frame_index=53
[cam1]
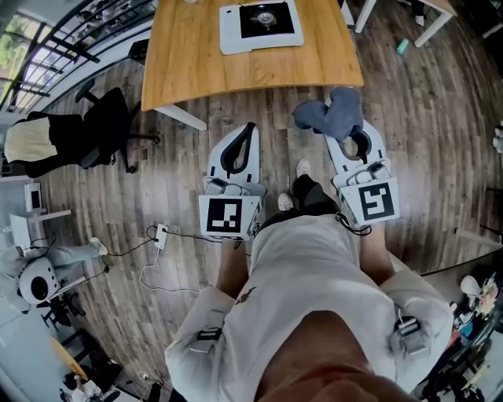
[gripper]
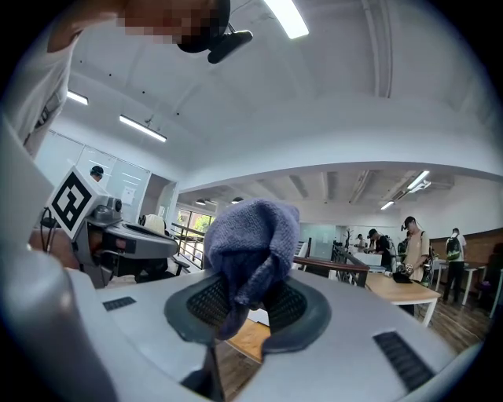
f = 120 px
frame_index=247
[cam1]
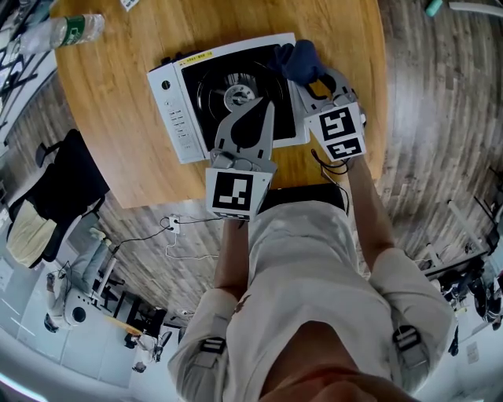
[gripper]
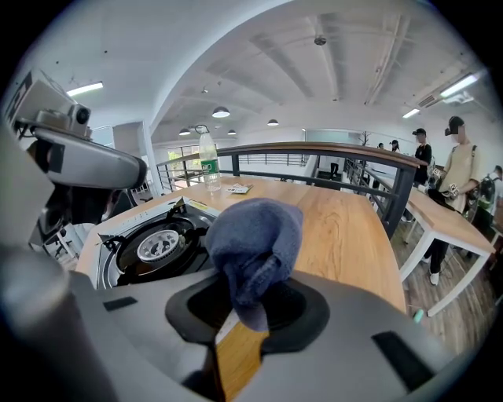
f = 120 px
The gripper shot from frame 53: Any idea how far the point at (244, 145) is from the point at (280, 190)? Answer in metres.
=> 4.12m.
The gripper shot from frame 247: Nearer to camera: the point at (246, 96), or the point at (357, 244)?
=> The point at (357, 244).
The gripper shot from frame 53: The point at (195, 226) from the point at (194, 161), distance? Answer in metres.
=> 4.10m.
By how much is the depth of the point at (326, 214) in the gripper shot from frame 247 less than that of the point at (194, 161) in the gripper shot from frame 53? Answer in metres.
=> 3.25m.
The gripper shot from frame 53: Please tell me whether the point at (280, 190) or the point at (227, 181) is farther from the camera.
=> The point at (280, 190).
